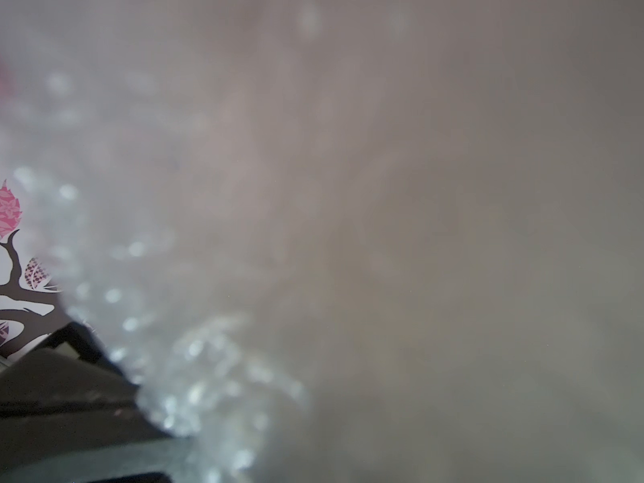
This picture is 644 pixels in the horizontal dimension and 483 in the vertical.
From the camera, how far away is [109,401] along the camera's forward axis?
0.231 ft

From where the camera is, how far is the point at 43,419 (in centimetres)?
6.5

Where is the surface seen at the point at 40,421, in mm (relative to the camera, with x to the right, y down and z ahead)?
(-72, 43, 65)

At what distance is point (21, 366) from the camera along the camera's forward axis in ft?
0.254

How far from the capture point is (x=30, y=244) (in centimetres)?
40.3

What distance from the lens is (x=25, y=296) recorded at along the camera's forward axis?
40.8 cm

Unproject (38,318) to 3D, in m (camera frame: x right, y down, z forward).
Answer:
(-0.477, 0.120, 0.419)

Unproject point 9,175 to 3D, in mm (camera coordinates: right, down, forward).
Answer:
(-490, -96, 381)

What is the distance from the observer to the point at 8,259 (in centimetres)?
39.2

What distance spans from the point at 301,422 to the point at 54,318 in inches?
23.18

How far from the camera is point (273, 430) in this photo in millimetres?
69

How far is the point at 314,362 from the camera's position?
6.9cm

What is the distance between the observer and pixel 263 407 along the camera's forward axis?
0.056 metres
